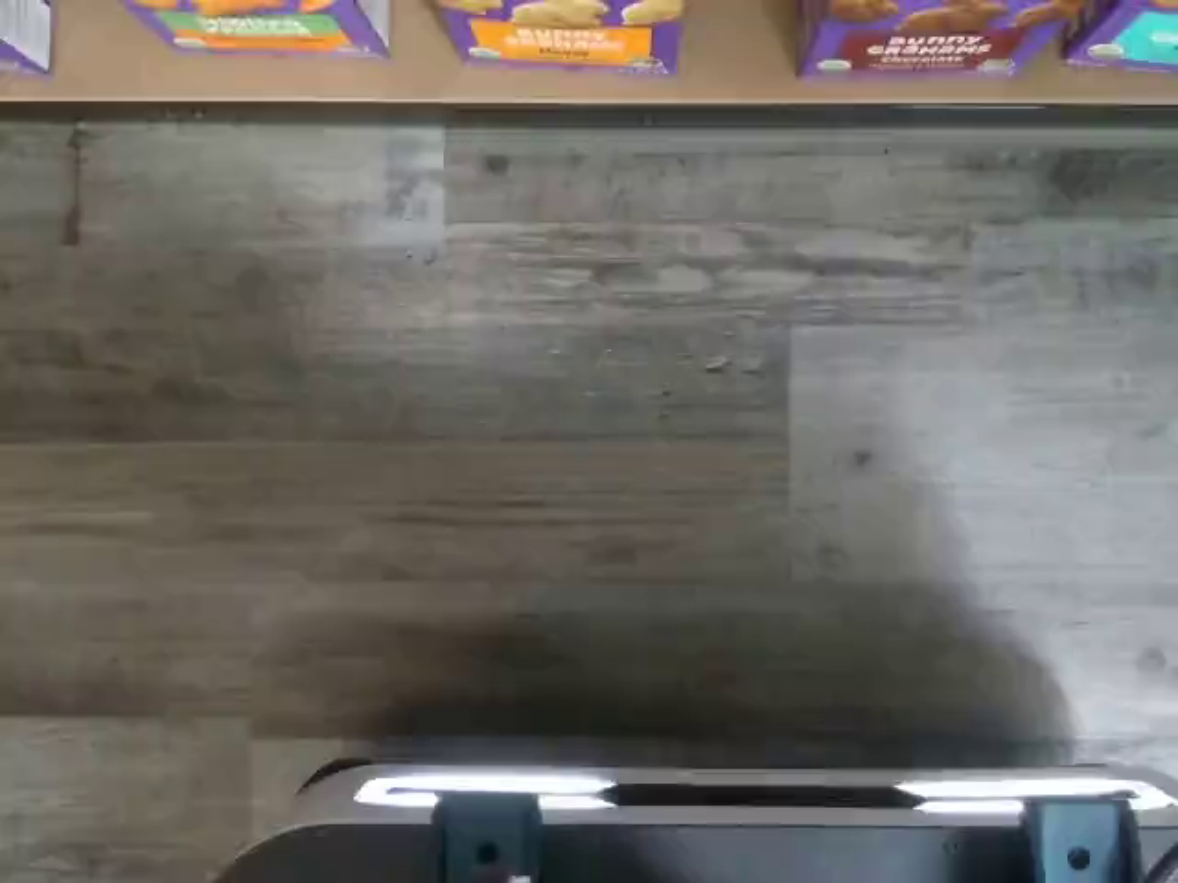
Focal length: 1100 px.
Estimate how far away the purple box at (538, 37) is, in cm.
66.3
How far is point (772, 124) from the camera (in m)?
0.79
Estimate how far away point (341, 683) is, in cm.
79.9
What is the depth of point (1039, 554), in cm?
78.8
